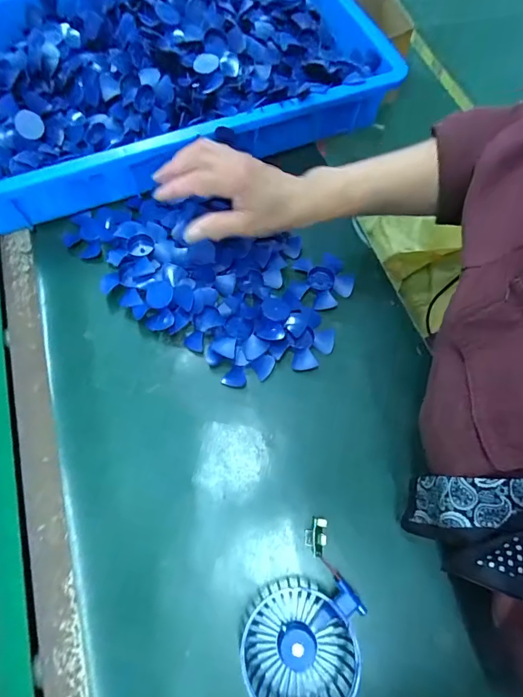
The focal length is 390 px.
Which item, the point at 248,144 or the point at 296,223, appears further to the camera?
the point at 248,144

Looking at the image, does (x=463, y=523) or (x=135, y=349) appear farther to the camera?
(x=135, y=349)

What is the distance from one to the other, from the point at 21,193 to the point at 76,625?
440mm

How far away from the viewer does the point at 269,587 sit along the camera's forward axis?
0.35m

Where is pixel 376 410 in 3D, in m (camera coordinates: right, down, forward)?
(0.120, 0.065, 0.414)

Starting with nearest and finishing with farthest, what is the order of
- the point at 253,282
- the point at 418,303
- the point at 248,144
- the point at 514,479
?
the point at 514,479
the point at 253,282
the point at 248,144
the point at 418,303

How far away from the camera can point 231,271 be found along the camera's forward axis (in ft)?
1.50

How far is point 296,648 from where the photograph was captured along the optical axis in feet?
1.02

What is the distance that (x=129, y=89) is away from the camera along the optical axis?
0.48 m

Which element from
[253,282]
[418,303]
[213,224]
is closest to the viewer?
[213,224]

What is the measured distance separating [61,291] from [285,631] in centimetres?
42.1

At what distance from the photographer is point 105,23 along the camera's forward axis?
54.3 centimetres

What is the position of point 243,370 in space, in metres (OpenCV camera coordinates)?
(-0.021, 0.024, 0.420)

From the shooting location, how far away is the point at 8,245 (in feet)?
1.58

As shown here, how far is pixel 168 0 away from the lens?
523mm

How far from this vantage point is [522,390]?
0.759 ft

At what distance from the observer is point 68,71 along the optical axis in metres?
0.52

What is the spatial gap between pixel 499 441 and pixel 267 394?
22.4 centimetres

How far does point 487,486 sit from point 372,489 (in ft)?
0.51

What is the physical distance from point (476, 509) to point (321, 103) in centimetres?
45.7

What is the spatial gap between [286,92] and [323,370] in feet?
1.11

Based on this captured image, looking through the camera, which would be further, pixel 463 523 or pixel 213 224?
pixel 213 224

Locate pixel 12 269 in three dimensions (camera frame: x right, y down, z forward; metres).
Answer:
(-0.306, -0.096, 0.466)
